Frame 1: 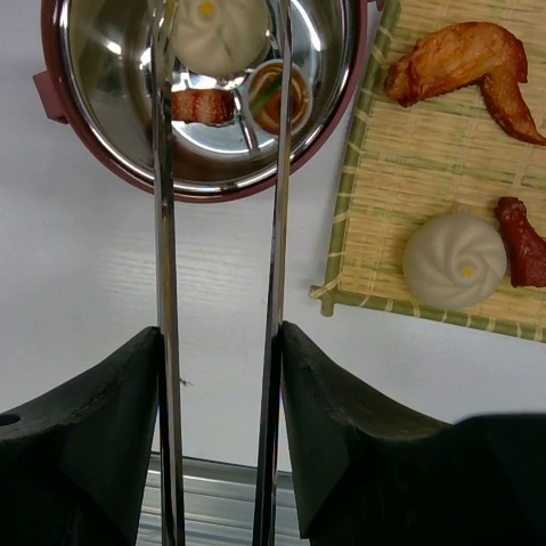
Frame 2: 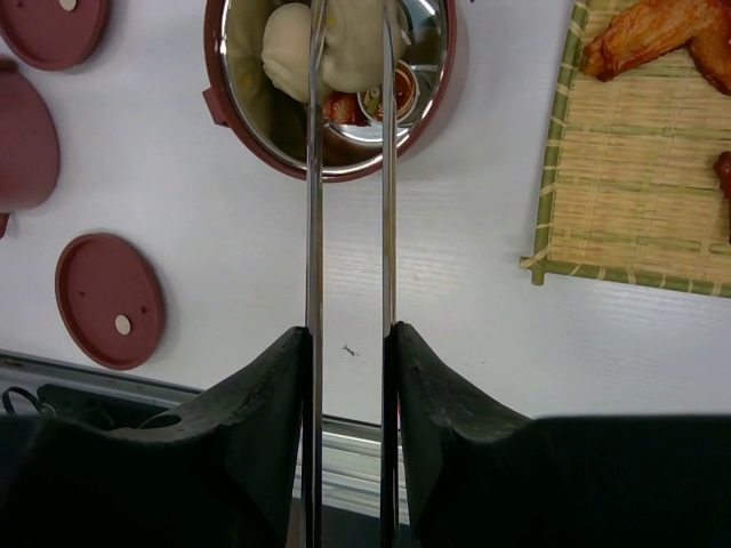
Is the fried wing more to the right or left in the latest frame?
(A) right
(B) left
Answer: A
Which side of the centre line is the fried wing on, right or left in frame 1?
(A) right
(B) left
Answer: A
